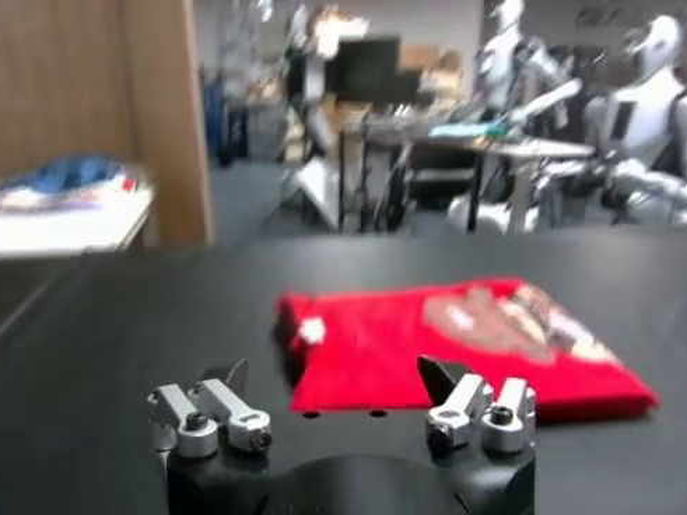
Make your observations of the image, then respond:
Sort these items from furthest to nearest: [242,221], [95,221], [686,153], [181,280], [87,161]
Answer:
[242,221], [686,153], [87,161], [95,221], [181,280]

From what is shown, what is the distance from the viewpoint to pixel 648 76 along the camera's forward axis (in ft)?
6.226

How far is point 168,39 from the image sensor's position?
1.014 meters

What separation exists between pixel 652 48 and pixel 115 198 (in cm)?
202.4

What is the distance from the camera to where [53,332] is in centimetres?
44.0

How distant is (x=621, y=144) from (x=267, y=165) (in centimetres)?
446.2

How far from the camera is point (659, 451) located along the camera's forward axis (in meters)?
0.332

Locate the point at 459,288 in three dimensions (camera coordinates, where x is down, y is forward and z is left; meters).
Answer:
(0.032, 0.485, -0.120)

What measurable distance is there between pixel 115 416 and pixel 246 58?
7.712 metres

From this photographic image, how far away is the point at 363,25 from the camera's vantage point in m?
6.395

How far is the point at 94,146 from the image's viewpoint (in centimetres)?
133.5

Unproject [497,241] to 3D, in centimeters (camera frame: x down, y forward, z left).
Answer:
(-2.6, 74.7, -24.4)

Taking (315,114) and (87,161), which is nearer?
(87,161)

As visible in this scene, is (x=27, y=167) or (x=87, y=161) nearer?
(x=87, y=161)

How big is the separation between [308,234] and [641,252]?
106.00 inches

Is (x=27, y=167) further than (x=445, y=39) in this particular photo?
No

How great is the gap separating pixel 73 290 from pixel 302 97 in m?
2.708

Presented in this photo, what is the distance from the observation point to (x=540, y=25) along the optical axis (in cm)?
735.4

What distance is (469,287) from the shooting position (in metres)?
0.489

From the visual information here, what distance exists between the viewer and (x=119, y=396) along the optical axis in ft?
1.157

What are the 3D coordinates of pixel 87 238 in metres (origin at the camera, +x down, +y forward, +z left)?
(-0.031, 0.736, 0.424)

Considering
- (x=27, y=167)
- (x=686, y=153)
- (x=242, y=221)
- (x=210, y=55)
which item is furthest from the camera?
(x=210, y=55)

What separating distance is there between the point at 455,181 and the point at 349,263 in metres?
3.678
